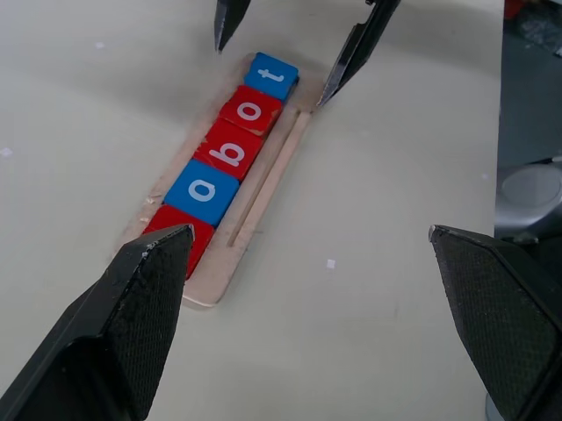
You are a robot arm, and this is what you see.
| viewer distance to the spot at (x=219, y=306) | 16.6 cm |
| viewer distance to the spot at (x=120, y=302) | 6.1 cm |
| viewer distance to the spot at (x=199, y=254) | 17.2 cm |
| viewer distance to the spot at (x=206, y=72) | 21.9 cm |
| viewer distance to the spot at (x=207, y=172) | 19.1 cm |
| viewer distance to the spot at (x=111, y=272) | 6.8 cm |
